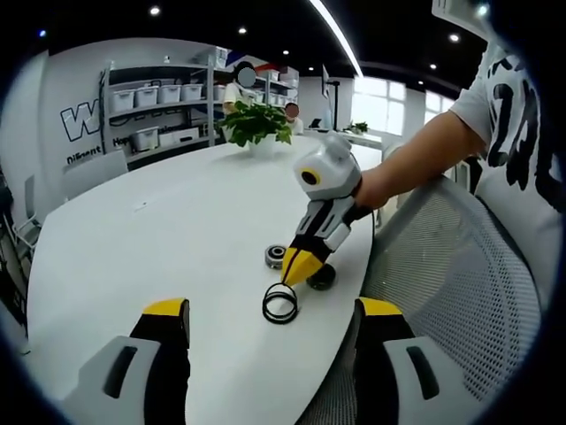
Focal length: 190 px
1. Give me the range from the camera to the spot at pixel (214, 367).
Roughly 14.6 centimetres
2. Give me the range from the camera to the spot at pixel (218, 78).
Roughly 235.9 centimetres
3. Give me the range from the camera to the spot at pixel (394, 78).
Roughly 337.3 centimetres
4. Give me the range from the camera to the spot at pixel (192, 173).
Roughly 72.9 centimetres
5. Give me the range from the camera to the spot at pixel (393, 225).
Roughly 33.9 centimetres
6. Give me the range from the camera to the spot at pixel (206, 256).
Roughly 30.6 centimetres
